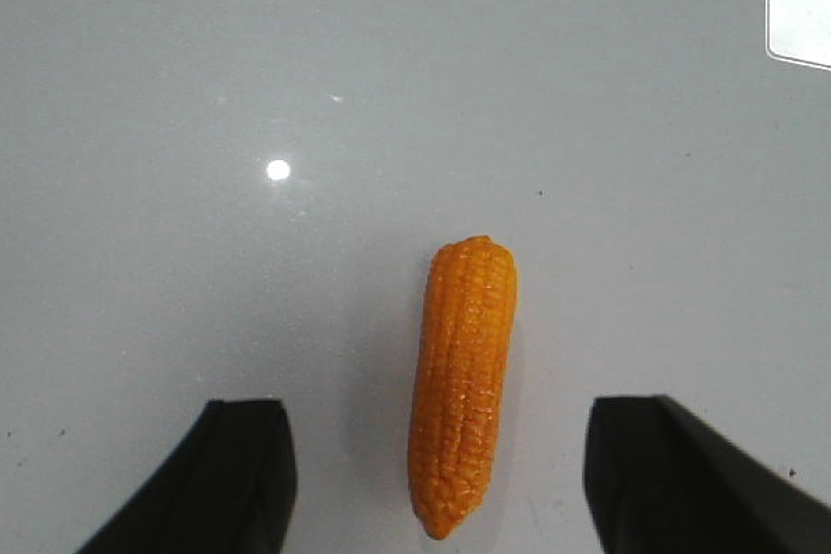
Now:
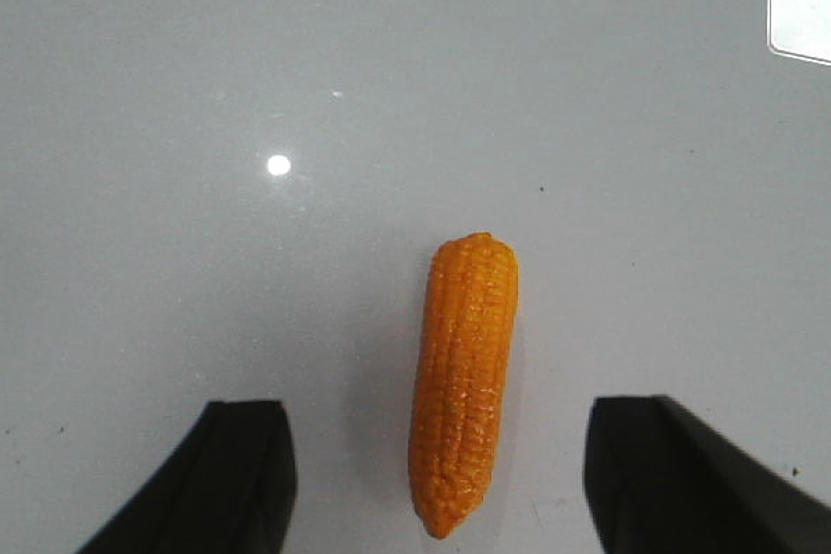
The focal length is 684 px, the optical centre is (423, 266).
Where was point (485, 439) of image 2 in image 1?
[483, 440]
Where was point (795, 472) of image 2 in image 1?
[792, 472]
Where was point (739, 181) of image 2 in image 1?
[736, 185]
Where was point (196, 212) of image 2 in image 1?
[197, 215]
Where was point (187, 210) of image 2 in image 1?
[188, 214]
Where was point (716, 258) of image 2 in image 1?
[713, 261]
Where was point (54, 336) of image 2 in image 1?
[56, 338]
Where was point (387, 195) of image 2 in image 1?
[387, 199]
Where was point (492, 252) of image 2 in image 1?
[490, 255]
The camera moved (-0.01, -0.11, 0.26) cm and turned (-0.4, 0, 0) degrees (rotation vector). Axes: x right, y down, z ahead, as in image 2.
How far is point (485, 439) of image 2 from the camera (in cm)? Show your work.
Same point in image 1: (483, 440)
Lens distortion: small
Corrected for the turn = (483, 440) rotated by (0.4, 0, 0) degrees = (483, 435)
Parallax in y = 435 − 439 = -4 px, too small to triangulate
Depth ≈ 29.2 cm
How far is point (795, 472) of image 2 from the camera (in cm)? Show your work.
Same point in image 1: (792, 472)
Lens distortion: small
Corrected for the turn = (792, 472) rotated by (0.4, 0, 0) degrees = (791, 467)
Parallax in y = 467 − 472 = -5 px, too small to triangulate
Depth ≈ 33.2 cm
